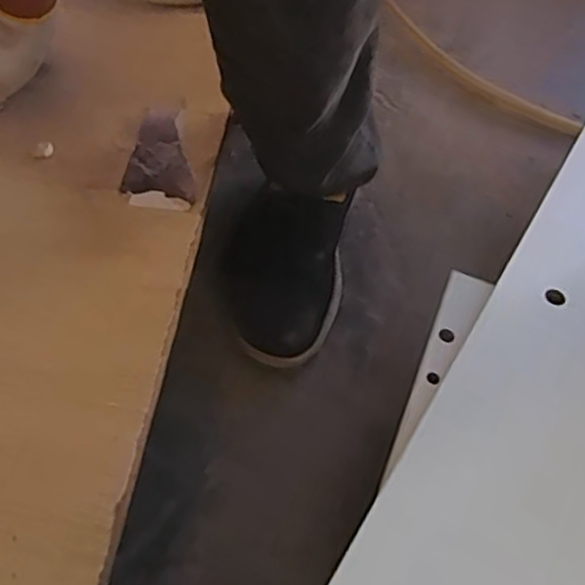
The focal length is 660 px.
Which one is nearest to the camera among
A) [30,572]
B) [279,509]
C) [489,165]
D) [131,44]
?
[30,572]

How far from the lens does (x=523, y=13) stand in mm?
907

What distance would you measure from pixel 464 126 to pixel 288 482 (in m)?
0.441

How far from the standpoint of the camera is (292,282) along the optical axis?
1.842ft

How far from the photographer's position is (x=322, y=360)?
1.919 ft

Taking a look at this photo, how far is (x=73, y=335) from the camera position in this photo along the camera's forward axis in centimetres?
46.1

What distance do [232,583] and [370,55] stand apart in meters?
0.392

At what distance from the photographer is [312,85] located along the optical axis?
1.488 ft

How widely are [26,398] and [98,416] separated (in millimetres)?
52

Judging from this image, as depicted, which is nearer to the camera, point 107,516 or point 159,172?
point 107,516

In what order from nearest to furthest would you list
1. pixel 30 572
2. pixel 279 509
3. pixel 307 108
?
pixel 30 572
pixel 307 108
pixel 279 509

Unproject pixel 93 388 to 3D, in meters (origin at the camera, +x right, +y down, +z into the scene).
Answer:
(-0.133, 0.061, 0.441)

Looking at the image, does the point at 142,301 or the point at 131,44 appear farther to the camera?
the point at 131,44

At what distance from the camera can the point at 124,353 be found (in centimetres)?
45.4

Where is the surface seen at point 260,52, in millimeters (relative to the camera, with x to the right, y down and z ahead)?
(-21, -156, 407)

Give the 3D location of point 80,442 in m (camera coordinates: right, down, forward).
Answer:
(-0.135, 0.091, 0.423)

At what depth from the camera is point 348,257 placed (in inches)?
25.30

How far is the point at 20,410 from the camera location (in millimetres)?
431

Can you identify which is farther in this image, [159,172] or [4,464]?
[159,172]

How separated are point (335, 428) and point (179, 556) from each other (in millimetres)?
150

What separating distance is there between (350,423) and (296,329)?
0.274 ft

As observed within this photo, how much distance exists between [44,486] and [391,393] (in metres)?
0.288

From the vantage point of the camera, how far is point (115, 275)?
19.07 inches
